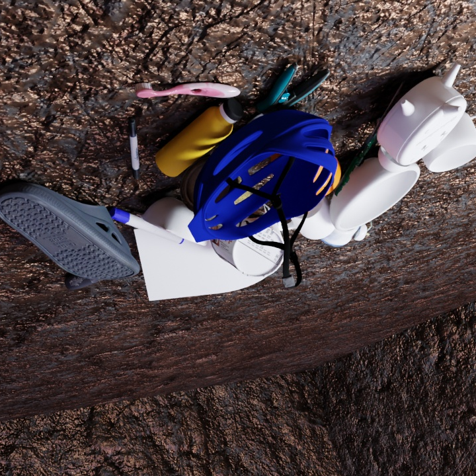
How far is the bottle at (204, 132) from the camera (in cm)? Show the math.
Edges: (160, 170), (239, 103)
Real size ≈ 13.8 cm
Size in pixels = √((239 - 160)² + (170 - 103)²) = 104 px
Focal length ≈ 610 px
Distance from the camera = focal length × real size / size in pixels = 610 × 13.8 / 104 = 80.9 cm
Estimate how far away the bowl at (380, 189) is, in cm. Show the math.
Edges: (335, 228), (415, 163)
Real size ≈ 18.0 cm
Size in pixels = √((415 - 335)² + (228 - 163)²) = 103 px
Distance from the camera = focal length × real size / size in pixels = 610 × 18.0 / 103 = 106.6 cm
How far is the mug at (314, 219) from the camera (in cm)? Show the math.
Edges: (289, 230), (329, 204)
Real size ≈ 8.7 cm
Size in pixels = √((329 - 289)² + (230 - 204)²) = 48 px
Distance from the camera = focal length × real size / size in pixels = 610 × 8.7 / 48 = 110.6 cm
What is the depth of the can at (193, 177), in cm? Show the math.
Edges: (198, 160), (245, 222)
Real size ≈ 11.9 cm
Size in pixels = √((245 - 198)² + (222 - 160)²) = 78 px
Distance from the camera = focal length × real size / size in pixels = 610 × 11.9 / 78 = 93.1 cm
